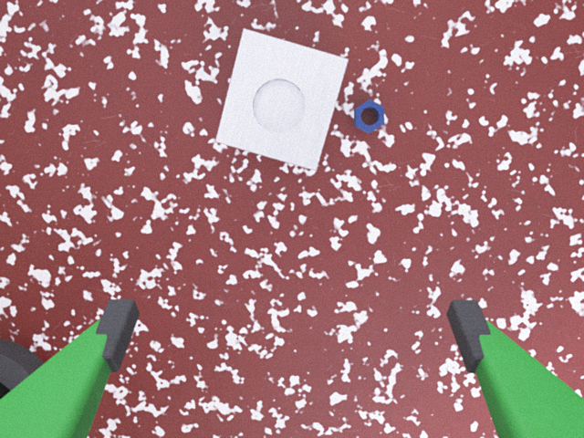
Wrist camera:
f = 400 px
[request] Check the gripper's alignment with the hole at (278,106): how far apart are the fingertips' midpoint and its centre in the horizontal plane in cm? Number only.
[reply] 7.8
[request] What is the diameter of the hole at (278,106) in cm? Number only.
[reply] 3.2
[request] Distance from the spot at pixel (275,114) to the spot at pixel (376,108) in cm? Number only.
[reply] 7.3
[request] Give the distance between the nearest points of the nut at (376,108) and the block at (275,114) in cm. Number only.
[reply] 1.5
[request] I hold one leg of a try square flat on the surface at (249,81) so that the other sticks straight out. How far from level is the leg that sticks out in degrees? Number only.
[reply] 90
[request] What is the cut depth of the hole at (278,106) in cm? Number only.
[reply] 0.6
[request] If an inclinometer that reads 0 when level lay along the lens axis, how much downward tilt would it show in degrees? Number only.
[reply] 81
